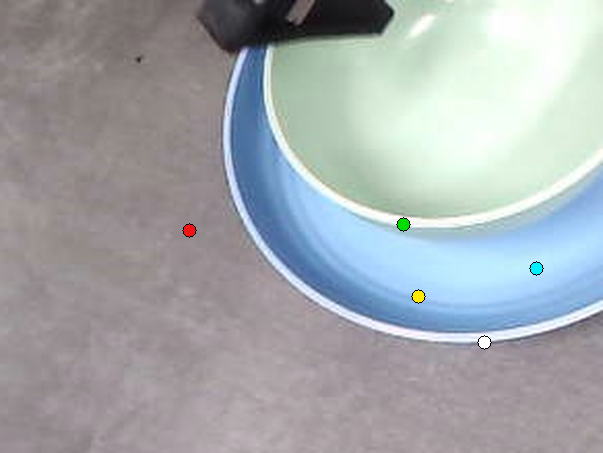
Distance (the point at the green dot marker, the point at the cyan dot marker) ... 5.6 cm.
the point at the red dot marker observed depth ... 39.8 cm.
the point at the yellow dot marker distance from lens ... 35.0 cm.
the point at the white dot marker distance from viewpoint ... 34.1 cm.
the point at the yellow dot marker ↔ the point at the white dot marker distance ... 3.0 cm.
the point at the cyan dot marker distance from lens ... 34.3 cm.
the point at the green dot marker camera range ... 32.5 cm.
